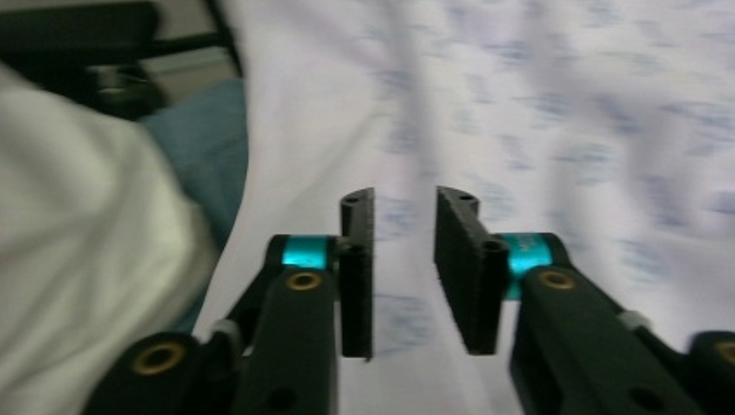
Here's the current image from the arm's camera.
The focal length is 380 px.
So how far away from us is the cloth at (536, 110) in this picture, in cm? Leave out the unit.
23

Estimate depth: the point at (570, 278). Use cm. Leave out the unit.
7

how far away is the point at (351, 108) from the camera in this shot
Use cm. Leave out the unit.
24

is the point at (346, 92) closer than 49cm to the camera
Yes

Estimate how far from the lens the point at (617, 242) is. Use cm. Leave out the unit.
18

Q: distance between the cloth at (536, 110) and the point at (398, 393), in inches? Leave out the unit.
7

